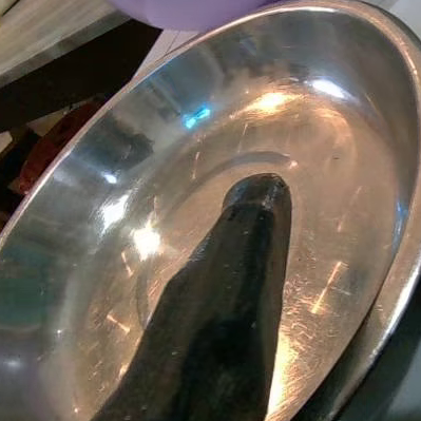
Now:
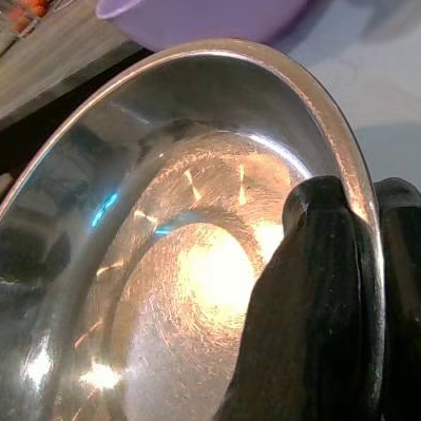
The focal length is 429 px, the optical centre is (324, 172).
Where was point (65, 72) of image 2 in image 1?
[61, 34]
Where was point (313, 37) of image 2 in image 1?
hidden
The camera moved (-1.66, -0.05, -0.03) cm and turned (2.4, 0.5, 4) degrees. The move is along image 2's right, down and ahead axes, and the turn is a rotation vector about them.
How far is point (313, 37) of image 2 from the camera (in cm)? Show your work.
Same point in image 1: hidden, so can't triangulate
Depth by eye ≈ 20.6 cm
